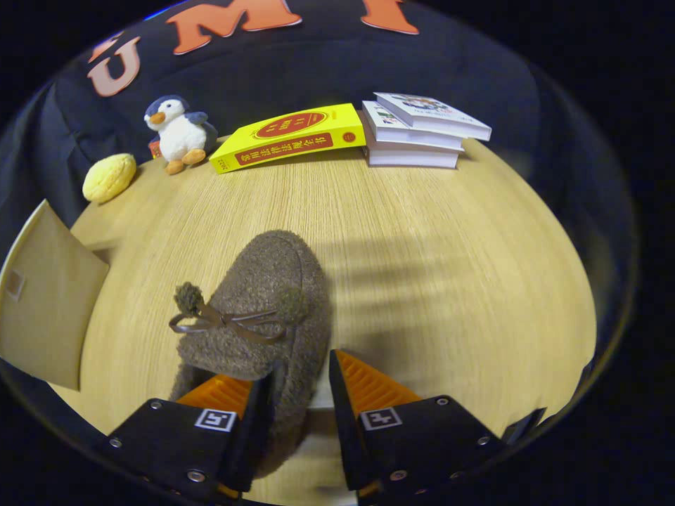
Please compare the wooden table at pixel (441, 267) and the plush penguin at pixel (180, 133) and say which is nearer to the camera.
the wooden table
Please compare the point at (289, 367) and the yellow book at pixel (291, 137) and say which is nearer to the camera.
the point at (289, 367)
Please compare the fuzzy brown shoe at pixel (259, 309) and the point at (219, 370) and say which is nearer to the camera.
the point at (219, 370)
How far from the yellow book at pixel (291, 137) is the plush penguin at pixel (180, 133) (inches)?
around 10.6 in
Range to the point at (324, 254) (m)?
around 0.231 m
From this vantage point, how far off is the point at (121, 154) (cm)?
around 35.4 cm
